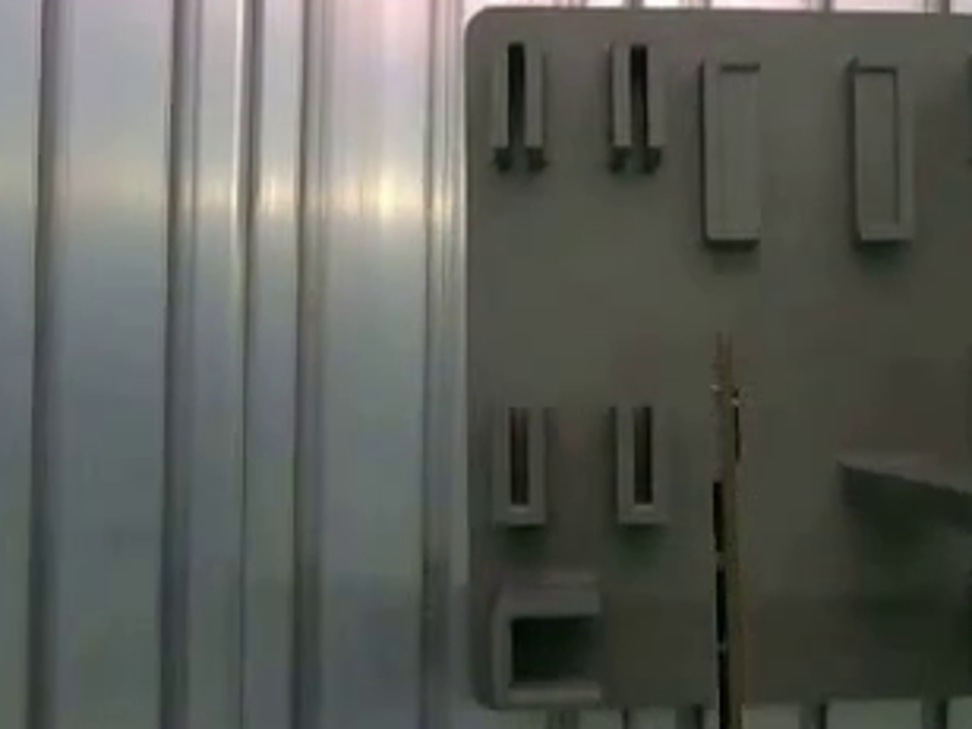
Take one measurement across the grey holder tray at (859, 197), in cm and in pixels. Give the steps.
Actual size ≈ 21.5 cm
Opposite edges: (807, 14), (807, 699)
Size in pixels = 699 - 14 = 685 px
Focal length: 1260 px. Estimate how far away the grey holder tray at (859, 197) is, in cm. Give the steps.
Depth = focal length · actual size / size in pixels = 1260 · 21.5 / 685 = 39.5 cm
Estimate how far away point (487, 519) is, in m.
0.381
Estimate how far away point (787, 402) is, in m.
0.391
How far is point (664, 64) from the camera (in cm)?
37.2
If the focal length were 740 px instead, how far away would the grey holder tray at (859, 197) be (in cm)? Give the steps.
Depth = focal length · actual size / size in pixels = 740 · 21.5 / 685 = 23.2 cm
